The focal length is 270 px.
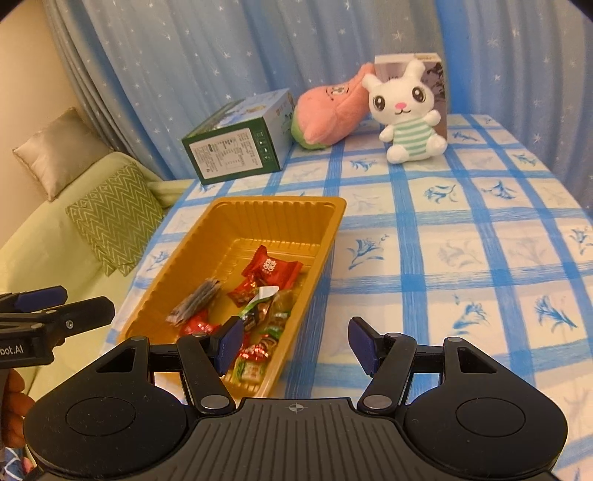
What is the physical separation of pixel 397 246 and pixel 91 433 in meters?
0.36

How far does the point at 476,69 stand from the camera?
490 millimetres

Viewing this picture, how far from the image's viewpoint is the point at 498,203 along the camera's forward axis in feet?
1.11

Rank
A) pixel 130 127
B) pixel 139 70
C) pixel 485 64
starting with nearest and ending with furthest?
pixel 485 64, pixel 139 70, pixel 130 127

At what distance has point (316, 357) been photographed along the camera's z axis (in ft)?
0.91

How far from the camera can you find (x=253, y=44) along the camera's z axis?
0.67 metres

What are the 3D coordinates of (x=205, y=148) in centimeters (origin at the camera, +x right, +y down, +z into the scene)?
(-19.5, -23.4, 54.7)

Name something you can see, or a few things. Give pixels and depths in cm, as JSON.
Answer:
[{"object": "orange plastic tray", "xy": [282, 202], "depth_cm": 37.3}, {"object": "red packet", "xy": [272, 268], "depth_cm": 34.3}, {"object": "dark grey packet", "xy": [196, 300], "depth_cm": 33.1}]

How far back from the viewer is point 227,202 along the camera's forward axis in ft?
1.35

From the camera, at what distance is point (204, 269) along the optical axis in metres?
0.39

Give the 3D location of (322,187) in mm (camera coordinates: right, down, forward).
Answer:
(47, -122, 481)

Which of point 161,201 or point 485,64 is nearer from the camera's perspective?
point 485,64

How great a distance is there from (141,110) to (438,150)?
126.7cm

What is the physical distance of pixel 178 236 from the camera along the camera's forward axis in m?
0.50

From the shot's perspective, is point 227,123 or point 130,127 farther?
point 130,127

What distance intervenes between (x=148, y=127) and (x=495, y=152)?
4.507ft

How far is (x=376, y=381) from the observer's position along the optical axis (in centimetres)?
6.5

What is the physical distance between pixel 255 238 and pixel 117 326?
27.6 centimetres
